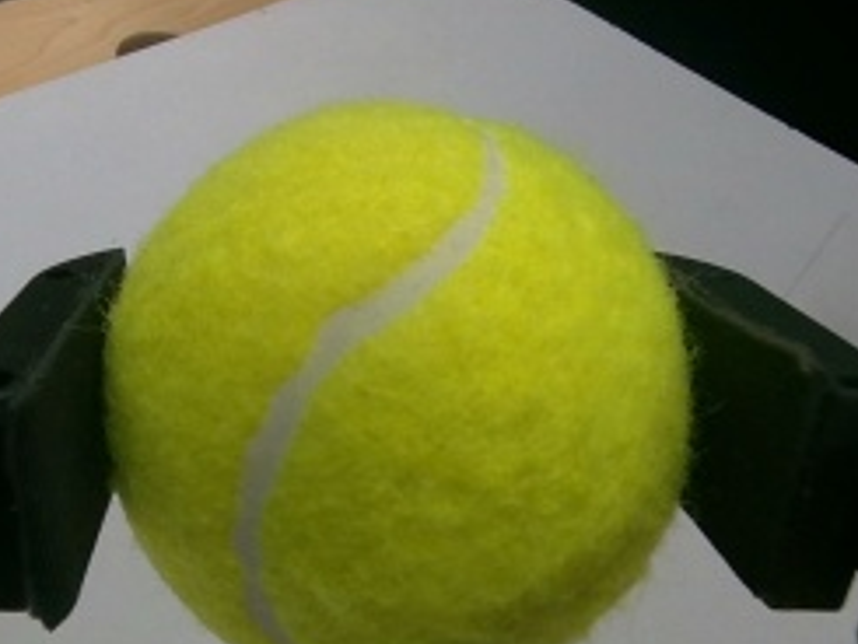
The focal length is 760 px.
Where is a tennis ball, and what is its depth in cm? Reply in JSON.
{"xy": [397, 362], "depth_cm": 7.2}
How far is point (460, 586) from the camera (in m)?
0.076
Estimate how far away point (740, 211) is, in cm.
38.3
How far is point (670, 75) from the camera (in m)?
0.461
